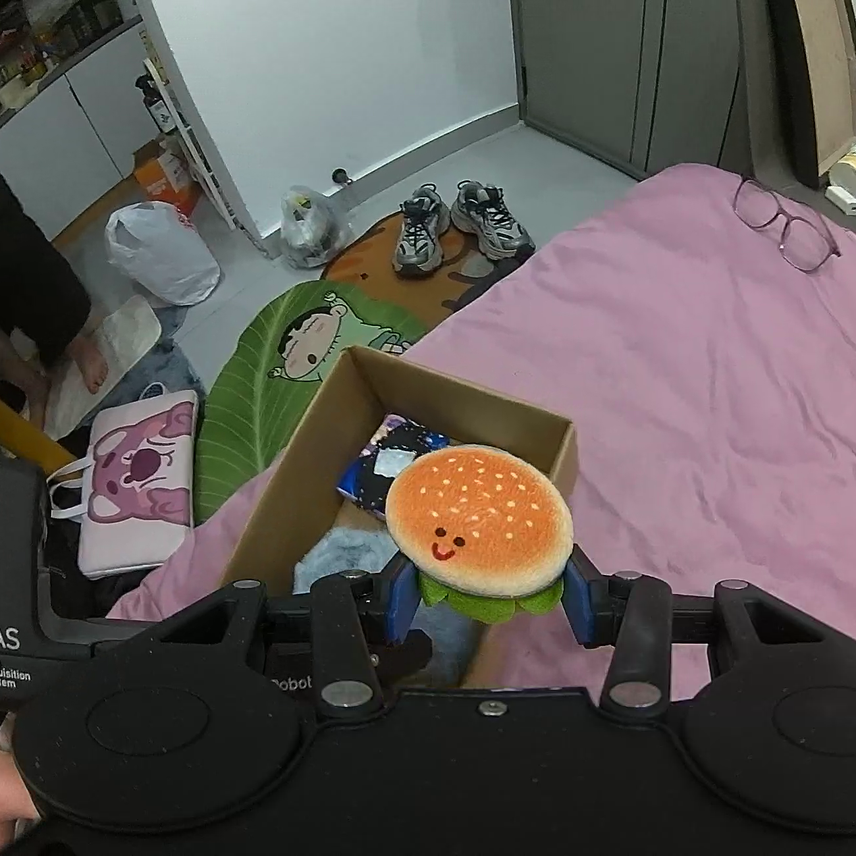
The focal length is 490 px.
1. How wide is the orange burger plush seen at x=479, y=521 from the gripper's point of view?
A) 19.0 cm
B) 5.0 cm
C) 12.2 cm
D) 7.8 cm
B)
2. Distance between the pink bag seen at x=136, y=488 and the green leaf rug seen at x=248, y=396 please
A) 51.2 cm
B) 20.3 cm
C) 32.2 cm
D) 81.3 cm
C)
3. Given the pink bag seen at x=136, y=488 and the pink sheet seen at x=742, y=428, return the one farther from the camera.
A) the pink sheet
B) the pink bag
B)
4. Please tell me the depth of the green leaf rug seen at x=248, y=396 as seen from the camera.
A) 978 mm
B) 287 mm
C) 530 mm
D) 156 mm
A)
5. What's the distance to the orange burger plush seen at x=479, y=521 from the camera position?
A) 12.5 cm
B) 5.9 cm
A)
